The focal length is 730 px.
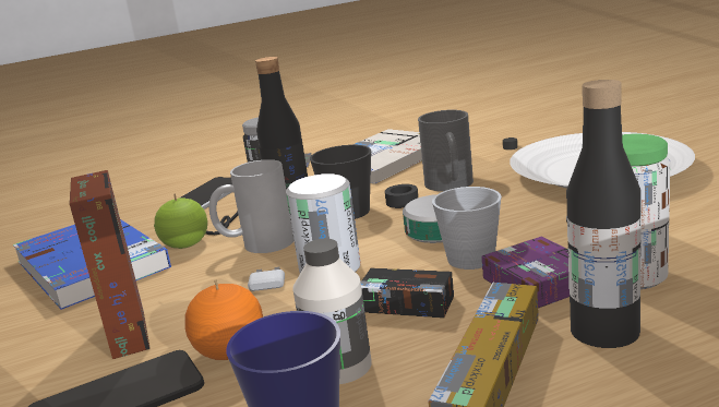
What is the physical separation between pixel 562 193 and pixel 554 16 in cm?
166.5

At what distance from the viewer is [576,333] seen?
0.676 meters

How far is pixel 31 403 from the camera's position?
2.248 feet

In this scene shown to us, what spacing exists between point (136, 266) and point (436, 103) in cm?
85.9

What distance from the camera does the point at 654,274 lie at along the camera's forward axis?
73.7 centimetres

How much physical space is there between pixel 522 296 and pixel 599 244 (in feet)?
0.314

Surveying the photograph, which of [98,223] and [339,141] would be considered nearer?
[98,223]

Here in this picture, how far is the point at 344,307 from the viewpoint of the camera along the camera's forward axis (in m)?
0.632

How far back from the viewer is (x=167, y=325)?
79.6cm

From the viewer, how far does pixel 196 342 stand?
68.8cm

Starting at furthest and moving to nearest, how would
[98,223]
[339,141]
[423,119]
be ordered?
[339,141], [423,119], [98,223]

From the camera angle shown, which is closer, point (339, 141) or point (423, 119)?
point (423, 119)

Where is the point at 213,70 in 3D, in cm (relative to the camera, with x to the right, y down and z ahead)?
(-48.4, -44.1, 241.1)

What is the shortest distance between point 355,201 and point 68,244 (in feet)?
1.304

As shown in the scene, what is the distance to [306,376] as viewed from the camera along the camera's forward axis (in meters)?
0.533

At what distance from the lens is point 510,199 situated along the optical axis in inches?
40.07

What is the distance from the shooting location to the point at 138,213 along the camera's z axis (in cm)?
115.9

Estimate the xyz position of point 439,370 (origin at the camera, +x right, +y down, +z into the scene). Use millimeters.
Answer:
(71, 149, 658)

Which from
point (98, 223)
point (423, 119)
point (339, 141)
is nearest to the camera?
point (98, 223)

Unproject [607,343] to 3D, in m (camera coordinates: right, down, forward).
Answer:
(0.218, 0.123, 0.658)

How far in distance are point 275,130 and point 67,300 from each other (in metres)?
0.337

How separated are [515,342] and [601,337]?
0.086m
